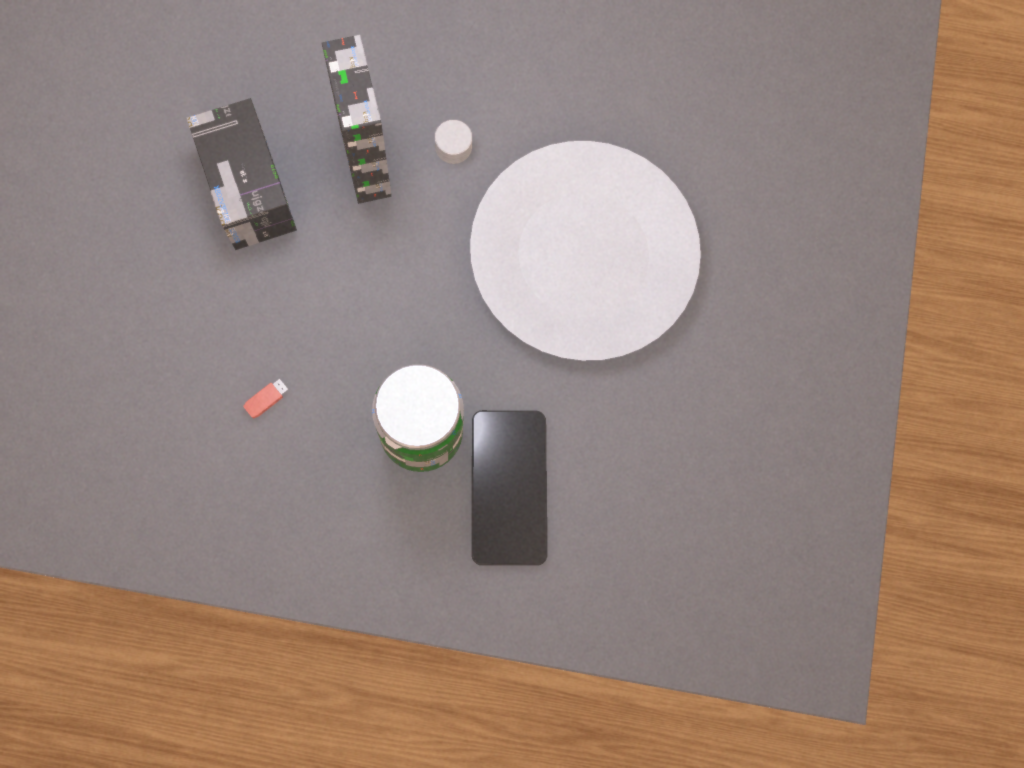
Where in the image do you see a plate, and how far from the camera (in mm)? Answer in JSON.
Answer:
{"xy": [585, 250], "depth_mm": 1278}

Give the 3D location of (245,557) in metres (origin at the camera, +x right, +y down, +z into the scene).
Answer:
(-0.268, 0.174, 1.193)

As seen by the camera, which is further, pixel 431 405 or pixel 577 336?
pixel 577 336

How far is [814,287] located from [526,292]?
1.027 ft

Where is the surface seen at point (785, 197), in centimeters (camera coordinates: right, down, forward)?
(30.1, -20.5, 130.7)

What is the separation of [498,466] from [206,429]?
30.3cm

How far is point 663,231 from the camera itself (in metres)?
1.280

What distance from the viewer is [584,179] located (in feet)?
4.237

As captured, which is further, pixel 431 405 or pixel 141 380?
pixel 141 380

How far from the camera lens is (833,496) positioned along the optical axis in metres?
1.235

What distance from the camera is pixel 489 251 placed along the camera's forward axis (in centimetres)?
126.0

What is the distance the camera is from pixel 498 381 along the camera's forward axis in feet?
4.087

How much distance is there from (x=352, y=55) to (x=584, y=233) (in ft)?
1.041

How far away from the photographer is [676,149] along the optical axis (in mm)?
1313

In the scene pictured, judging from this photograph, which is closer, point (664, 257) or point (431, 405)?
point (431, 405)

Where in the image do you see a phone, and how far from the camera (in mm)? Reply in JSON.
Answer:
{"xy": [509, 488], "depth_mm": 1213}

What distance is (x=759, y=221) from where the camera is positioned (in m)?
1.299

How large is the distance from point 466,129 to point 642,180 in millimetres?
198

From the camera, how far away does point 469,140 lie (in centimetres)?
127.5
